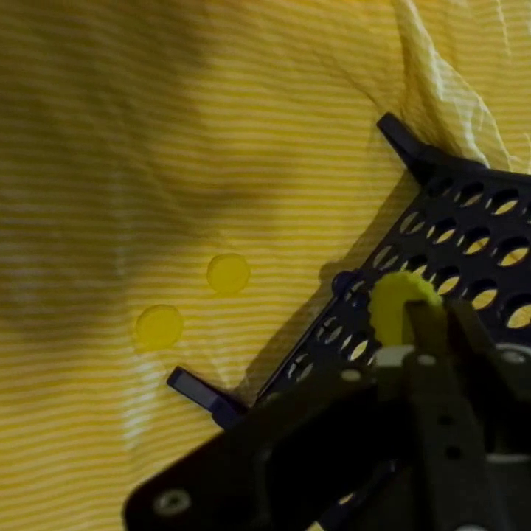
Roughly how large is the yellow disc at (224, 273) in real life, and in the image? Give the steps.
Physical size ≈ 3.2 cm
Edge pixels: (207, 273), (249, 273)
Apparent size = 249 − 207 = 42 px
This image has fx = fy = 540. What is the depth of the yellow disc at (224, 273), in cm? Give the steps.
Depth = focal length × physical size / apparent size = 540 × 3.2 / 42 = 41.1 cm
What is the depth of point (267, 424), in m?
0.103
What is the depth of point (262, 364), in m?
0.443
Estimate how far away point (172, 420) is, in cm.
41.3
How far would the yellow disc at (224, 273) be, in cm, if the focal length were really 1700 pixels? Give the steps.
Depth = focal length × physical size / apparent size = 1700 × 3.2 / 42 = 129.5 cm
